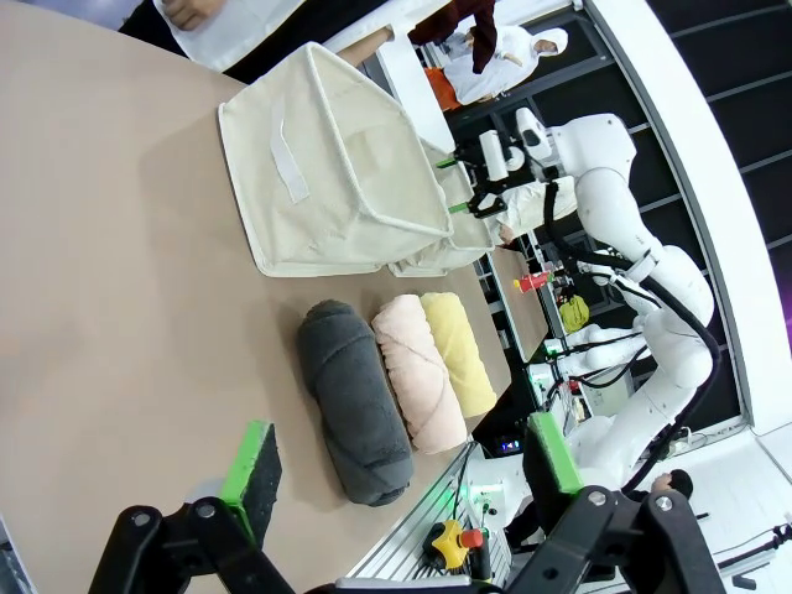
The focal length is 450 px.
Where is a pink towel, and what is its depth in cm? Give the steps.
Pixel: (413, 361)
Endpoints: (393, 300), (445, 449)
Span in the image = sqrt((445 - 393)^2 + (449 - 300)^2) = 158 px
Real span: about 20.7 cm
Distance = focal length * real span / span in the image = 450 * 20.7 / 158 = 59.0 cm
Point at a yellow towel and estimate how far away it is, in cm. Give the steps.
Pixel: (454, 340)
Endpoints: (437, 293), (482, 413)
Span in the image = sqrt((482 - 437)^2 + (413 - 293)^2) = 128 px
Real span: about 21.3 cm
Distance = focal length * real span / span in the image = 450 * 21.3 / 128 = 74.9 cm
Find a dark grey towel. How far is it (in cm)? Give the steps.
Pixel: (366, 439)
Endpoints: (321, 304), (387, 502)
Span in the image = sqrt((387 - 321)^2 + (502 - 304)^2) = 209 px
Real span: about 21.1 cm
Distance = focal length * real span / span in the image = 450 * 21.1 / 209 = 45.4 cm
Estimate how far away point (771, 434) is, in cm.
319.9
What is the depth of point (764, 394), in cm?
337.2
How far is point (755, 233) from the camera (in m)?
3.390
